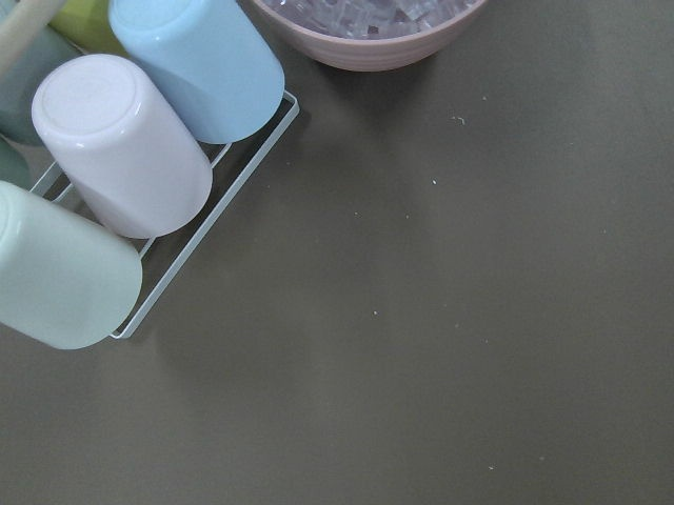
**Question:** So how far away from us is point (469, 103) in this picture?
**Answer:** About 38.3 cm from the camera.

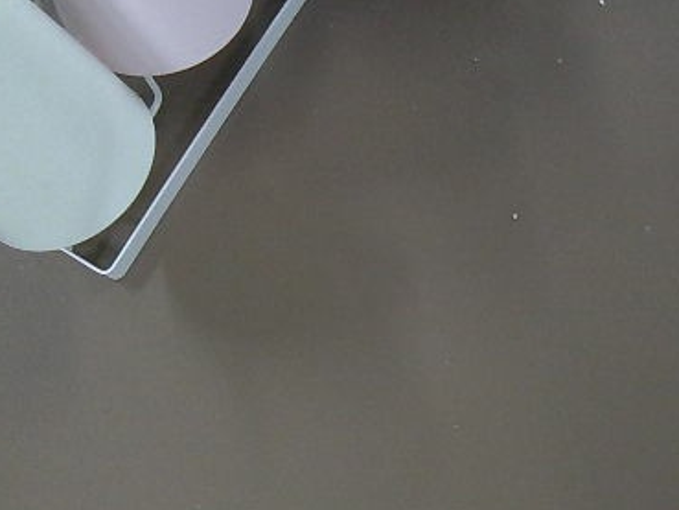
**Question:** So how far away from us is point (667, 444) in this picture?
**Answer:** About 36.0 cm from the camera.

